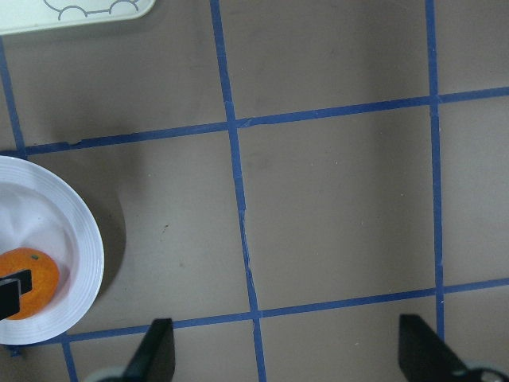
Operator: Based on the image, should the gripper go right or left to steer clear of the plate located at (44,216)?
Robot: right
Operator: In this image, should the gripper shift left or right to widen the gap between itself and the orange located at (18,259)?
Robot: right
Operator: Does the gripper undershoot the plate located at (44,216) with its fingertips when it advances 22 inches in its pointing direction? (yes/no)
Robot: no
